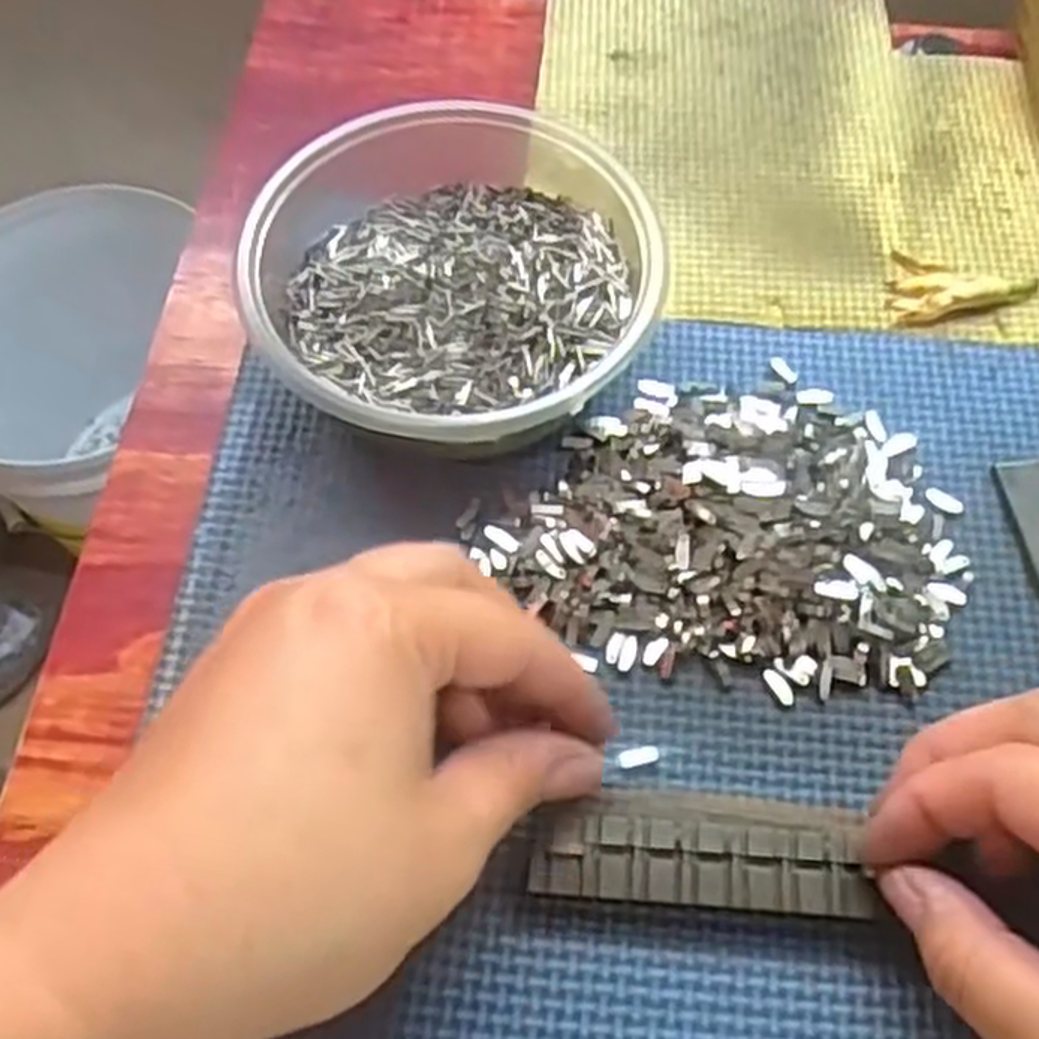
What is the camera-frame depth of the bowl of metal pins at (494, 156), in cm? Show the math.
Opposite edges: (233, 275), (668, 275)
True size across the view ≈ 12.7 cm
Apparent size = 668 - 233 = 435 px
Focal length ≈ 1060 px
Distance from the camera = focal length × true size / apparent size = 1060 × 12.7 / 435 = 30.9 cm
